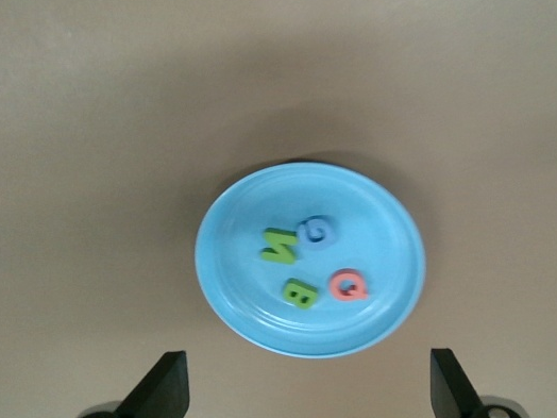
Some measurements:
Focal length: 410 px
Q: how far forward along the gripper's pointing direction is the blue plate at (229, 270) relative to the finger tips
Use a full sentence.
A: The gripper's remaining advance to be level with the blue plate at (229, 270) is 21.6 cm.
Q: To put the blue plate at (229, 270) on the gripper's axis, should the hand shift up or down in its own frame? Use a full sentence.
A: In the gripper frame, pointing straight at the blue plate at (229, 270) requires the gripper to move down.
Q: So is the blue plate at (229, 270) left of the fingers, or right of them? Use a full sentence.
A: To center on the blue plate at (229, 270), the arm must translate left.
